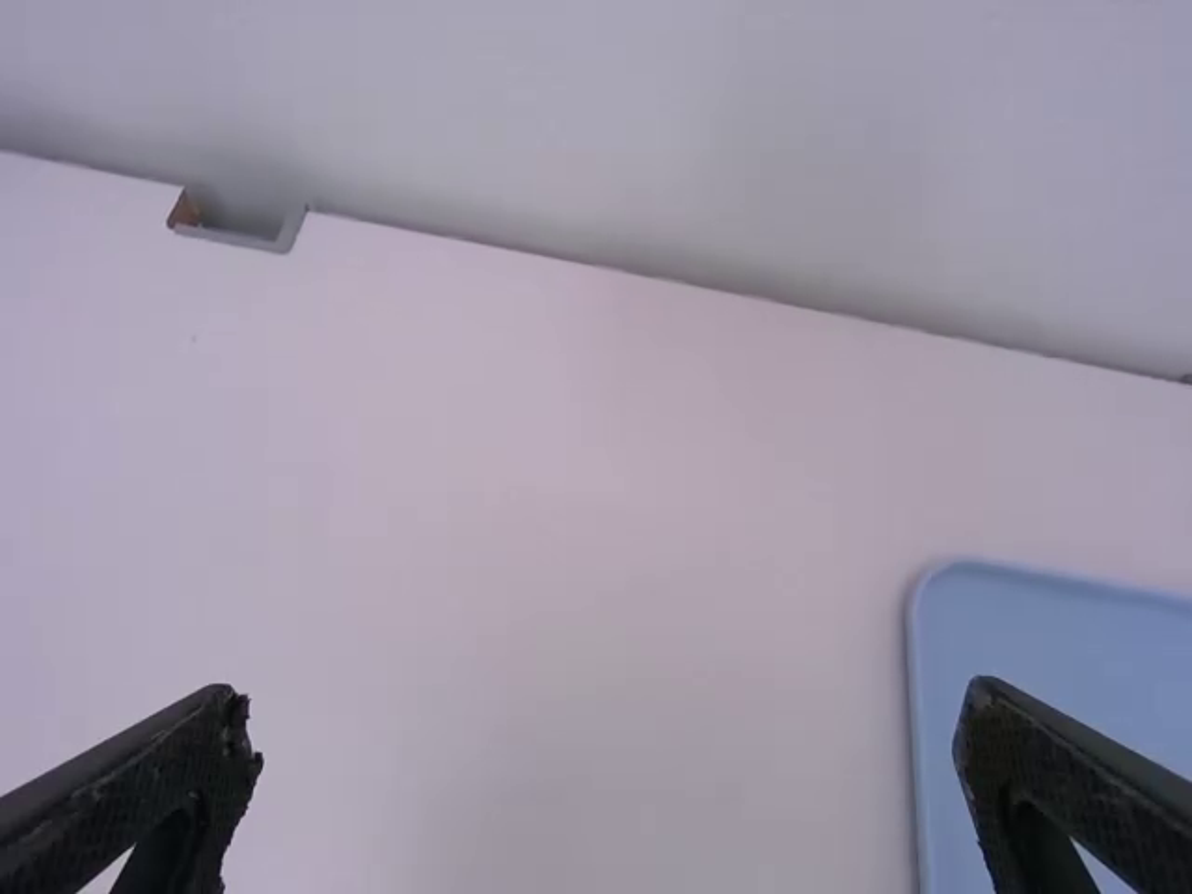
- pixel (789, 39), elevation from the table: 132 mm
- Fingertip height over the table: 216 mm
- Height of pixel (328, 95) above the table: 55 mm
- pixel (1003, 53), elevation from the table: 146 mm
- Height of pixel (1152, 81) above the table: 149 mm
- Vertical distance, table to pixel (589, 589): 0 mm
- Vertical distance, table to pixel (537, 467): 0 mm
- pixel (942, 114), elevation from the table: 115 mm
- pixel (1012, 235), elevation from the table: 60 mm
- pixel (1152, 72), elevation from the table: 153 mm
